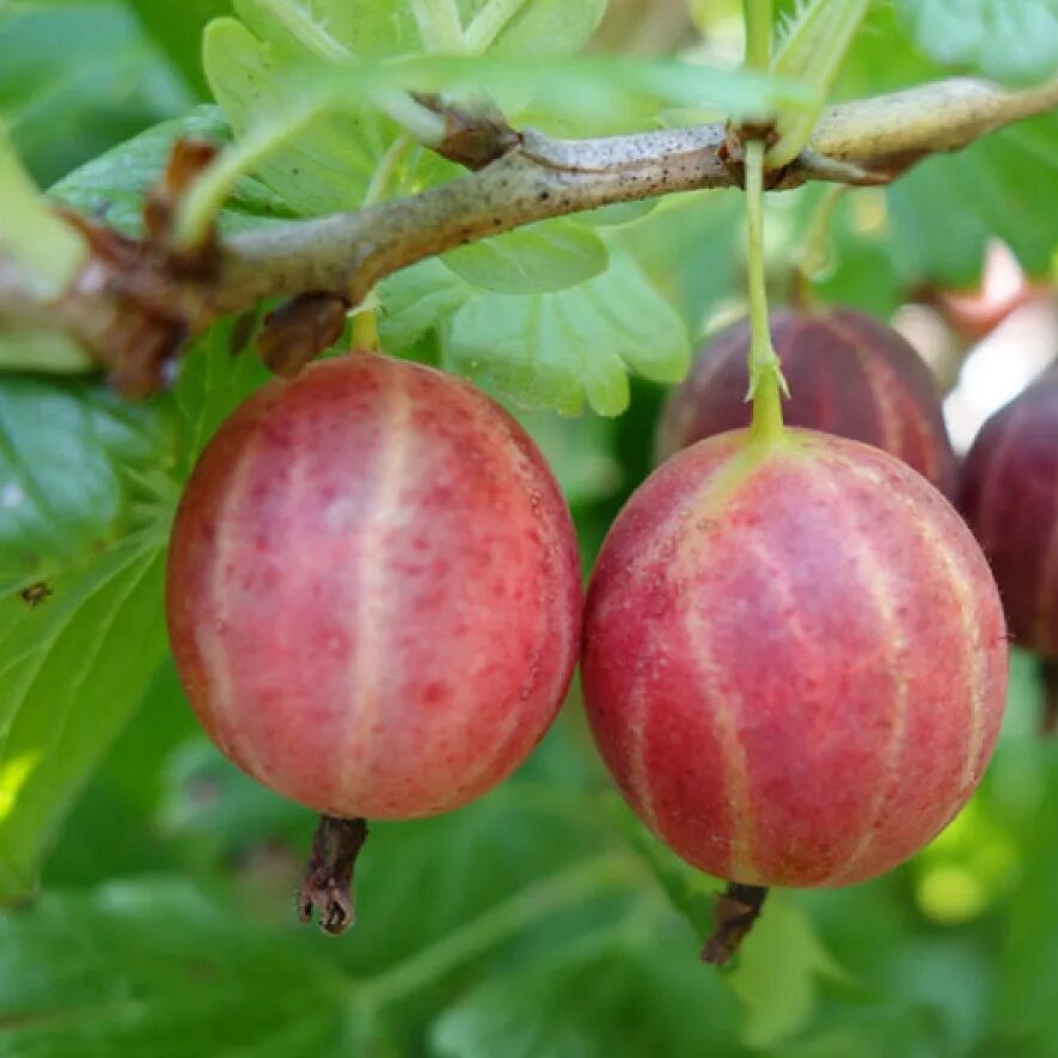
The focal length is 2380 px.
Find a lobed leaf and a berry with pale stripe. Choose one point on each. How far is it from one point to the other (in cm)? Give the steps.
Lobed leaf: at (572, 342), depth ≈ 14.2 cm
Berry with pale stripe: at (374, 591), depth ≈ 10.8 cm
Difference across the image ≈ 1.7 cm
Depth difference = 14.2 − 10.8 = 3.4 cm
Distance = √(difference across the image² + depth difference²) = √(1.7² + 3.4²) = 3.8 cm
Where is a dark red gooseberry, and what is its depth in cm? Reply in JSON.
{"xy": [821, 390], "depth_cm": 14.3}
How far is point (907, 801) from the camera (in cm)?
11.3
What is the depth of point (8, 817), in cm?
12.5
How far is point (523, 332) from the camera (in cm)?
14.0
